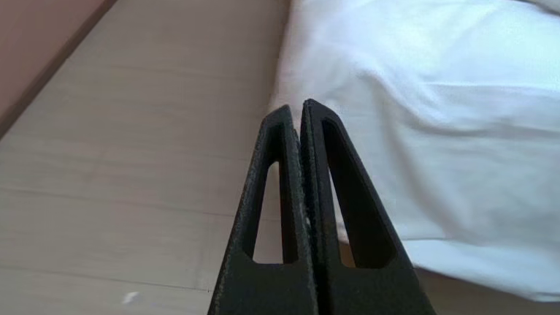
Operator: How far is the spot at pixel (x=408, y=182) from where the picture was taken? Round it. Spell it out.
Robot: fifty-seven centimetres
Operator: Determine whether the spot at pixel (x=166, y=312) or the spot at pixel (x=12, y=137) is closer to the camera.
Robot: the spot at pixel (x=166, y=312)
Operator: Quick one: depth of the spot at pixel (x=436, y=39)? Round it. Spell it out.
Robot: fifty-four centimetres
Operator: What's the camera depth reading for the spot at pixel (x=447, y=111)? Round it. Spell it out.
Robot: fifty-two centimetres
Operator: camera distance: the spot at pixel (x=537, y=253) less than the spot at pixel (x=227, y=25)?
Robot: yes
